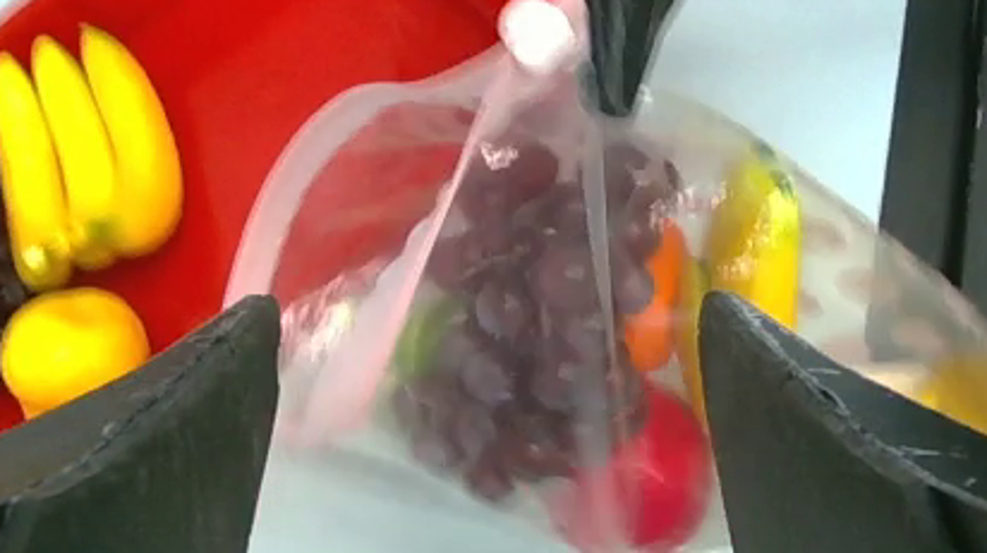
Fingertips to the lemon at 73,341, what's the distance?
Answer:
433 millimeters, roughly.
How far to go forward till I'm level with the bag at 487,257?
Answer:
84 millimeters ahead.
